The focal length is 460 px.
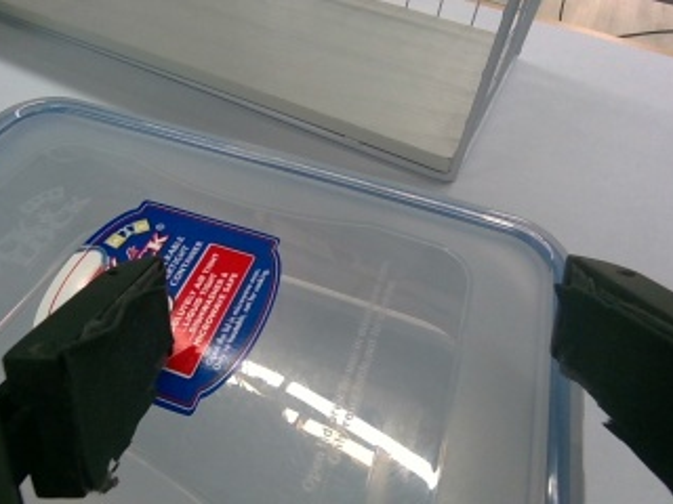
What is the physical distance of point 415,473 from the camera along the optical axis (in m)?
0.16

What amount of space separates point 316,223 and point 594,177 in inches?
6.45

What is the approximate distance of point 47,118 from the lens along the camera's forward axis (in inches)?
10.28

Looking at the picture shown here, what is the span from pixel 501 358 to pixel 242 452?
4.34 inches

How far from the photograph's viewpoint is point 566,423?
0.18 metres

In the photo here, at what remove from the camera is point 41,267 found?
0.653 ft

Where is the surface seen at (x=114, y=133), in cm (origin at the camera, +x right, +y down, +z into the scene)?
(-12.8, -6.9, 25.9)

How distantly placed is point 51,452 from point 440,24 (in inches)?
13.96

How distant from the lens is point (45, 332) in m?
0.06

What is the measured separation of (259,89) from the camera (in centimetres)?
26.9

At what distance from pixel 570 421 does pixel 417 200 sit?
0.402ft

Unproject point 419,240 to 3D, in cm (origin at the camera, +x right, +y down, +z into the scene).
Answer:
(4.1, -0.6, 22.7)

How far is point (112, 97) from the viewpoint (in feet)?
0.91

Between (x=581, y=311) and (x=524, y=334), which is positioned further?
(x=524, y=334)

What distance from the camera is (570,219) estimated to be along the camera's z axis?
0.801ft

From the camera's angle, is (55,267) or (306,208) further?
(306,208)

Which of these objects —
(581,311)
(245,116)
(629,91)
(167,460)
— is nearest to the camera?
(581,311)
